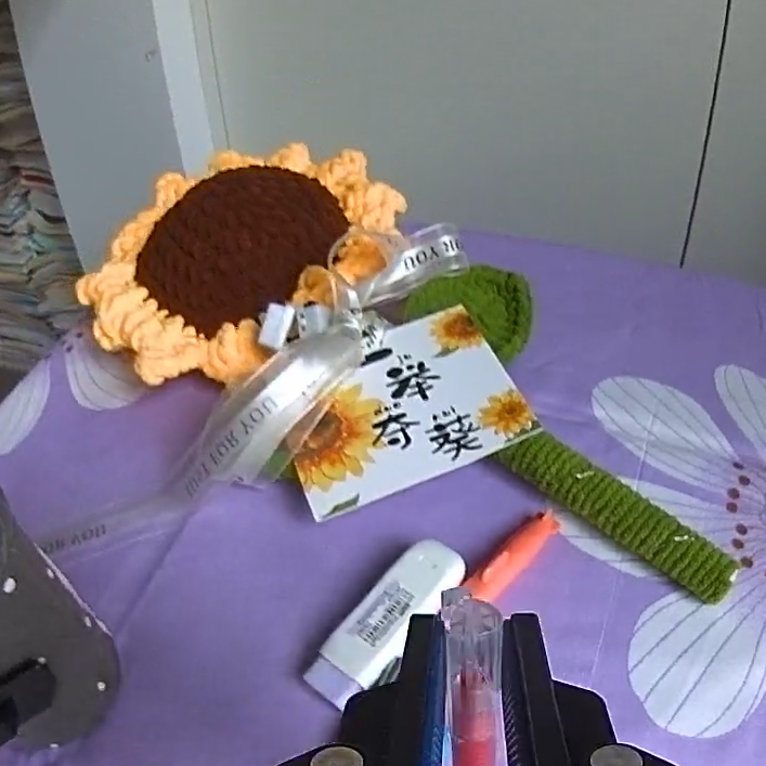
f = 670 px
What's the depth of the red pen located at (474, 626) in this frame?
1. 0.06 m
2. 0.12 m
2

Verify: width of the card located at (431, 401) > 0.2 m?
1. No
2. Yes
1

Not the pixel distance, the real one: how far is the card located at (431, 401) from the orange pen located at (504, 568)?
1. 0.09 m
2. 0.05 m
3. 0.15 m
1

